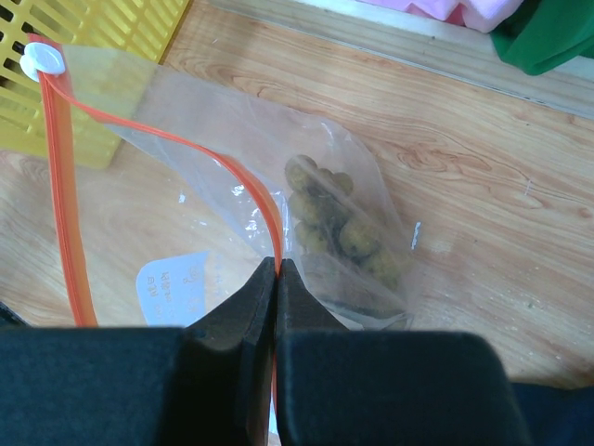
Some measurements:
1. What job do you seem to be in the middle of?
I seem to be opening or closing a clear zip bag.
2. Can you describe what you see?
A clear plastic bag with an orange-red zip edge and some round greenish-brown things in it lies on a wood-patterned surface, with a yellow basket at the top left and dark gripper fingers at the bottom.
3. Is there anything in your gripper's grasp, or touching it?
My fingers seem to be pinching the orange-red edge of a clear plastic bag.
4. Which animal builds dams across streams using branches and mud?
The beaver.
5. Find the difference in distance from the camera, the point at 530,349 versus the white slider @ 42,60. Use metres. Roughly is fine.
0.14 m
